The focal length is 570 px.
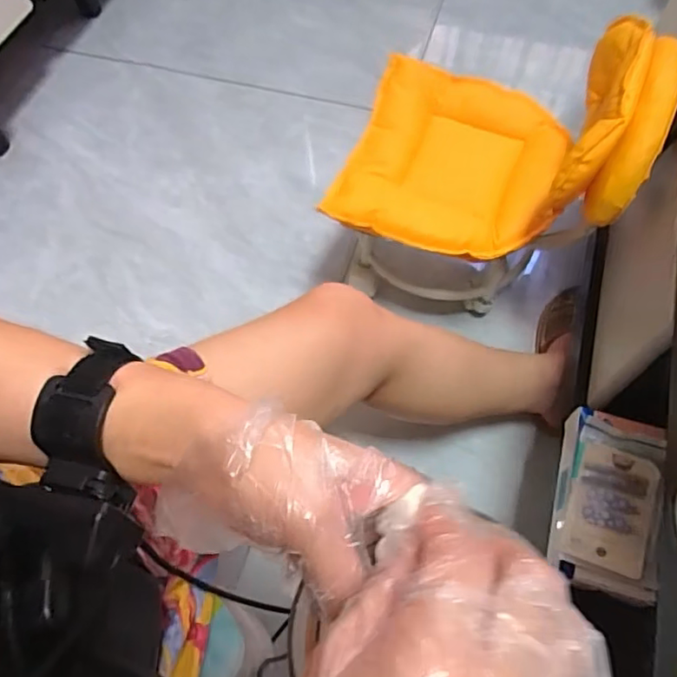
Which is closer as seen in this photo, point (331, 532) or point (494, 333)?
point (331, 532)

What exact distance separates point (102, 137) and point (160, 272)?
0.34 metres

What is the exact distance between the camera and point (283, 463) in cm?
22.9

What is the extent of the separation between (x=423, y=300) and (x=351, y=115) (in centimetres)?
47.0

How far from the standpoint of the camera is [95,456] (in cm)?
26.4

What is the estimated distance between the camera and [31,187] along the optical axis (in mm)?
1061

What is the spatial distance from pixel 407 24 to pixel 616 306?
828 millimetres

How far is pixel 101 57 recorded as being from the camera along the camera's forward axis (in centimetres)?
125.4

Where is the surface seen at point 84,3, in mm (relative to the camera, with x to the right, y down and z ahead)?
(-567, -744, 1295)

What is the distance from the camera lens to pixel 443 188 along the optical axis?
78.4cm

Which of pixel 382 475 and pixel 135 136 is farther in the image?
pixel 135 136

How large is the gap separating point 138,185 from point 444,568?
1029 millimetres

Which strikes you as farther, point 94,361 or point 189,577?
point 189,577

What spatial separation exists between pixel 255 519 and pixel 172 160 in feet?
3.29

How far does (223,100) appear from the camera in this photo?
1161mm

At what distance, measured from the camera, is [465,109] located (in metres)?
0.82

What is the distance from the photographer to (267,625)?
0.51 metres

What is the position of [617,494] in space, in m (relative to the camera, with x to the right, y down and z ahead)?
(0.273, 0.154, 0.564)

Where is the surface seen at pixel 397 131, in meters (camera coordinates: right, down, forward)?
(0.080, -0.284, 0.803)

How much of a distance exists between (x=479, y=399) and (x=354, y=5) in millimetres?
997

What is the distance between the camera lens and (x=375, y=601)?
0.663 feet

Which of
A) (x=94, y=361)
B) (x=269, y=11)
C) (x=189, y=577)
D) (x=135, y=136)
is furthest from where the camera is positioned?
(x=269, y=11)

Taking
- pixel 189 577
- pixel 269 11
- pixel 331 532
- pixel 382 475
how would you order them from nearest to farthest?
pixel 331 532
pixel 382 475
pixel 189 577
pixel 269 11
